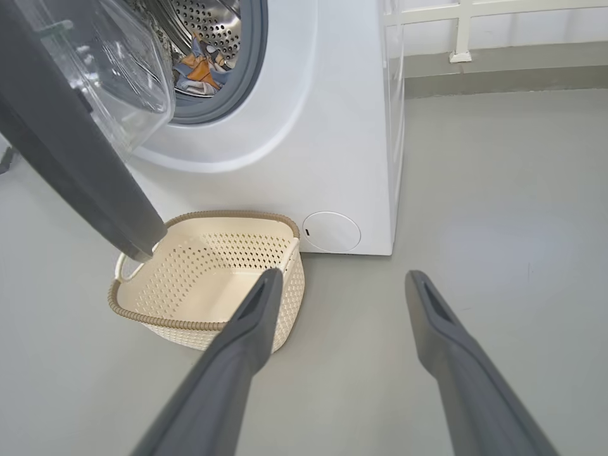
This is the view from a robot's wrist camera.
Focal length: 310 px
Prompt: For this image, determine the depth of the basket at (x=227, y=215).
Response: 57.5 centimeters

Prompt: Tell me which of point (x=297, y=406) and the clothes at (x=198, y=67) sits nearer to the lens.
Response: point (x=297, y=406)

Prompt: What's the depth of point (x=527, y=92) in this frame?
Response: 94.3 centimeters

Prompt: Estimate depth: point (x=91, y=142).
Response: 19.9 centimeters

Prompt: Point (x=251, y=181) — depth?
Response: 51.5 centimeters

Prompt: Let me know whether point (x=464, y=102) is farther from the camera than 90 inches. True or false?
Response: false

